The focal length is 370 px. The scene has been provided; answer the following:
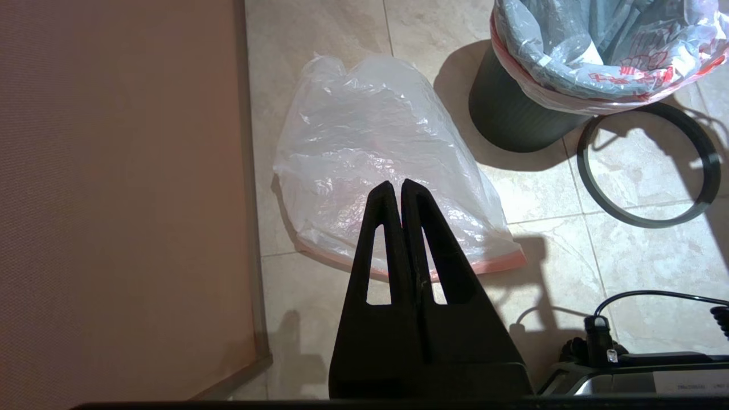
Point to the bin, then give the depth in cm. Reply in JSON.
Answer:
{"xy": [507, 120], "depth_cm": 62.6}

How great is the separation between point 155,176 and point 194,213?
8.3cm

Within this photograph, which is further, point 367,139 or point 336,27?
point 336,27

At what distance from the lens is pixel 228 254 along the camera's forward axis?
531 millimetres

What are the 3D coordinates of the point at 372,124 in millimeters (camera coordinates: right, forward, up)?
(12, 553, 127)

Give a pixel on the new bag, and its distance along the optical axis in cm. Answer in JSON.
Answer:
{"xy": [370, 143], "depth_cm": 56.1}

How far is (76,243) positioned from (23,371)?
0.09 metres

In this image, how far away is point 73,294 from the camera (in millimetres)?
259

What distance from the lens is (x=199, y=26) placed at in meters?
0.53

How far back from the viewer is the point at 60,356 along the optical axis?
0.803ft

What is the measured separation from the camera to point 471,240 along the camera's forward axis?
595 millimetres

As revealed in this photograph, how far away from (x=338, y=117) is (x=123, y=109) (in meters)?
0.28

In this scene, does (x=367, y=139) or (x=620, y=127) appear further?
(x=620, y=127)

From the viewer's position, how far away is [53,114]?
0.838ft

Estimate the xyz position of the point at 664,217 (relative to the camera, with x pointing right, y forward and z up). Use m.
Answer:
(0.563, 0.689, -0.015)

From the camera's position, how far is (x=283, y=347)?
63.9cm

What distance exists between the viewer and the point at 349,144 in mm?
559

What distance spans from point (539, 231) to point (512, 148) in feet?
0.54

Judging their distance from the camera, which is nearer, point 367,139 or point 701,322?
point 367,139
